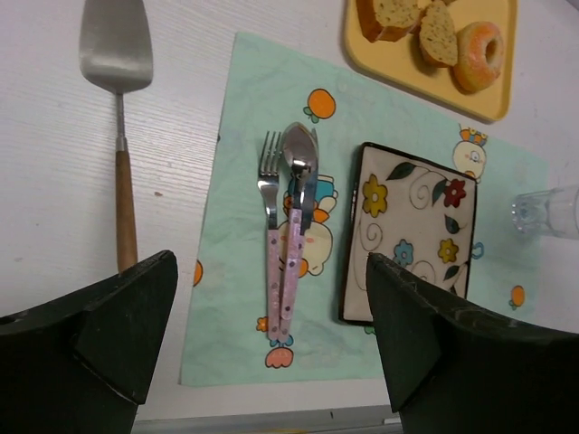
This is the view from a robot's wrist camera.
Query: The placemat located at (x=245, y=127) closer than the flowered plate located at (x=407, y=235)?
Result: yes
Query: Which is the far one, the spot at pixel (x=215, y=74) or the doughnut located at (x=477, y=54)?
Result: the doughnut located at (x=477, y=54)
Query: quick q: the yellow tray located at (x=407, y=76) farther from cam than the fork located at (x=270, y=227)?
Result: yes
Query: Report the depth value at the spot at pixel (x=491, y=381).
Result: 2.4 inches
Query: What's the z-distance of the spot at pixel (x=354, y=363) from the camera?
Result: 16.7 inches
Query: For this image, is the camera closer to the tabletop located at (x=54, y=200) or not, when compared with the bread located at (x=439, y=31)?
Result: yes
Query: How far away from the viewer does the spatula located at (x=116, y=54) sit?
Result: 12.2 inches
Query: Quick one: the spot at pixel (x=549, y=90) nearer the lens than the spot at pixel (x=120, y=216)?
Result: no
